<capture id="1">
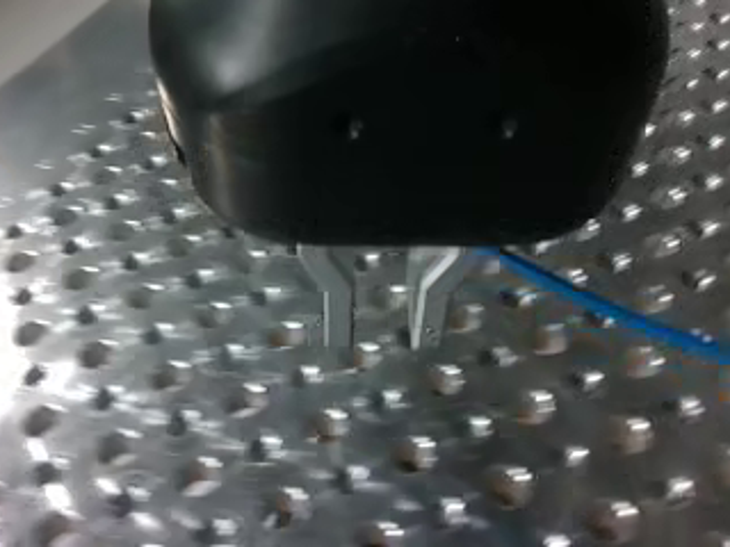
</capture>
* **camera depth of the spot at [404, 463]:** 14.4 centimeters
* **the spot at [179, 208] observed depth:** 20.3 centimeters
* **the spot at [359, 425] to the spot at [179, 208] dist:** 9.2 centimeters
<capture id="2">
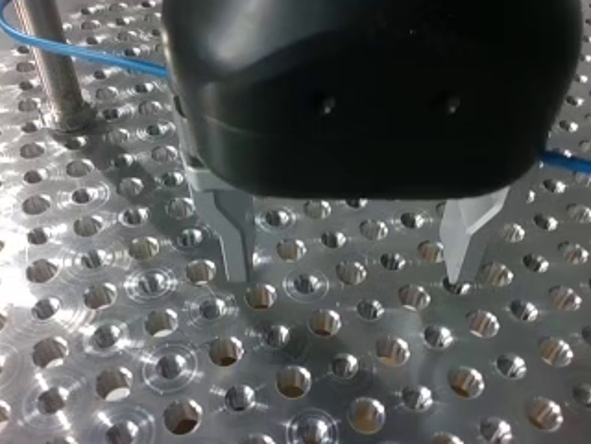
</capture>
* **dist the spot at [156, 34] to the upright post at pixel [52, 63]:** 7.8 centimeters
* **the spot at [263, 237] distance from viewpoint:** 17.7 centimeters
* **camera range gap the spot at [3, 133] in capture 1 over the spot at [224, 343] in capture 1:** 6.6 centimeters
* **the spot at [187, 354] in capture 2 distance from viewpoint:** 14.8 centimeters
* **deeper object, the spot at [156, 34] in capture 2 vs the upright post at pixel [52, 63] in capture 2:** the spot at [156, 34] in capture 2
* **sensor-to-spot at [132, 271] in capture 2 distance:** 16.6 centimeters
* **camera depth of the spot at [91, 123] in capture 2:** 21.3 centimeters
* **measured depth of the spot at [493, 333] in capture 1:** 16.7 centimeters
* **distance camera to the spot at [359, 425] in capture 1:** 15.1 centimeters
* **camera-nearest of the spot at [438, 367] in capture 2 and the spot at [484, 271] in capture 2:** the spot at [438, 367] in capture 2
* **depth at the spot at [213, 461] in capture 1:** 14.5 centimeters
